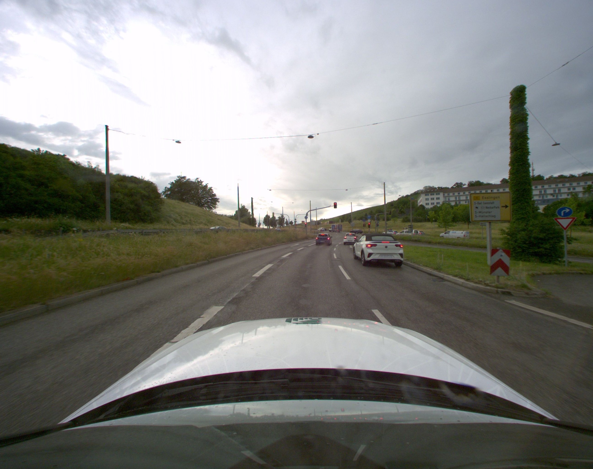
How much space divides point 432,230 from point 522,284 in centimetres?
6341

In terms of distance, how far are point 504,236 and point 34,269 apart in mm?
22263

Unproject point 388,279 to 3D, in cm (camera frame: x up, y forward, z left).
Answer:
(-149, 728, -288)

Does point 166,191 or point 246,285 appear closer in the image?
point 246,285

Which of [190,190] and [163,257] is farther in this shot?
[190,190]

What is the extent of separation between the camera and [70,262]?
18.7ft

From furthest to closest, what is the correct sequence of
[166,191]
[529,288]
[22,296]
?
[166,191]
[529,288]
[22,296]

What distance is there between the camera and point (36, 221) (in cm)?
1658

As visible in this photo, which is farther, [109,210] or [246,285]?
[109,210]

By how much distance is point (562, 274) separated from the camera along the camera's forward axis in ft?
33.9

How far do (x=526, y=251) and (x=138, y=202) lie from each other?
125 ft

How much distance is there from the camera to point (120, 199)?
26348mm

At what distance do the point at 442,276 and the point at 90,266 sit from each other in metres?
10.5

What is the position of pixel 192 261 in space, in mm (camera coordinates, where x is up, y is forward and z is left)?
(-1279, 10304, 5042)

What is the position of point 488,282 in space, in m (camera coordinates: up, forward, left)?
(-1.37, 6.22, -5.27)

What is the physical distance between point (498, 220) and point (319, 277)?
10.5 meters

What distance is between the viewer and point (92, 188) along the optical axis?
909 inches

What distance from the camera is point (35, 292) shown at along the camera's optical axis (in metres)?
4.62

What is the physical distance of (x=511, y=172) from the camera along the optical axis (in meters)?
15.6

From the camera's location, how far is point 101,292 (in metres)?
5.60

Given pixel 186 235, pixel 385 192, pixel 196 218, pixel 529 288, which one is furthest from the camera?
pixel 385 192

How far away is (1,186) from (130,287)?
76.1 feet

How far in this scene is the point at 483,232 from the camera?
174 ft
